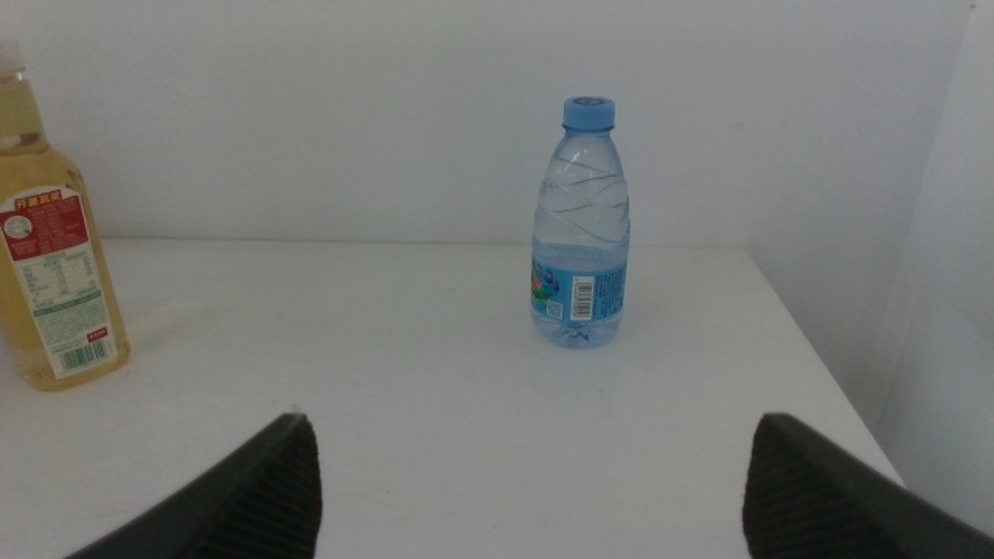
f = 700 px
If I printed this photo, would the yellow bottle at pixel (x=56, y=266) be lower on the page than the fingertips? no
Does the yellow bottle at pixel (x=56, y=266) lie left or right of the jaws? left
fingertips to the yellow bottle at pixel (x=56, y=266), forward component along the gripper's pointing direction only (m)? 0.284 meters
